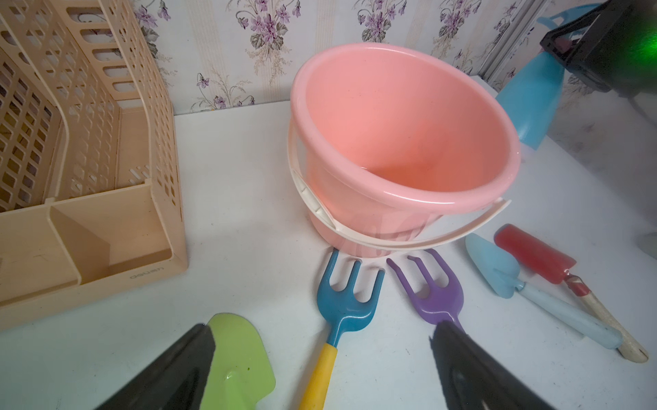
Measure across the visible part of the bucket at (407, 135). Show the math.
True size: about 22.1 cm
Edges: (289, 163), (512, 125)
Size in the image = sqrt((512 - 289)^2 + (163 - 125)^2) = 226 px
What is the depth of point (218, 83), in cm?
44.2
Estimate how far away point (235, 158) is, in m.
0.389
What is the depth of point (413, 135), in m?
0.322
